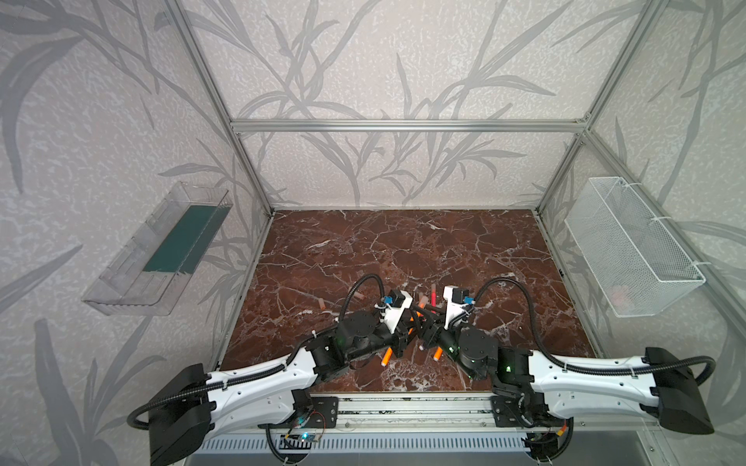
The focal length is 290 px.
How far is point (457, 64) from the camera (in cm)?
84.6
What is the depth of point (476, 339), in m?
0.527
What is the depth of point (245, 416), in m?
0.533
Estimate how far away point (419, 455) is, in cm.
70.2
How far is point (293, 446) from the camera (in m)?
0.731
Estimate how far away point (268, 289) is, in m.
0.997
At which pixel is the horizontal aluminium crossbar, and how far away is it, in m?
(234, 125), 0.954 m
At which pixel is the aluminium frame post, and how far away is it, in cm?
(201, 60), 80.0 cm
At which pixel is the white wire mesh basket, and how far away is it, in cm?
(631, 273), 78.5 cm
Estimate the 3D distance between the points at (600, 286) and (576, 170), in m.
0.487
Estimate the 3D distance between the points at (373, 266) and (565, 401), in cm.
66.9
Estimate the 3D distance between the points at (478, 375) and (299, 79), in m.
0.928
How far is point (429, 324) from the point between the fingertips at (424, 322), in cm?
8.5
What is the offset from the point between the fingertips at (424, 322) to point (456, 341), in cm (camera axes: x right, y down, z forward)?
5.4, 0.7, -10.8
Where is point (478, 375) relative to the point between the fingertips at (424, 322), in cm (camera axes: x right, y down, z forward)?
8.8, 5.9, -14.8
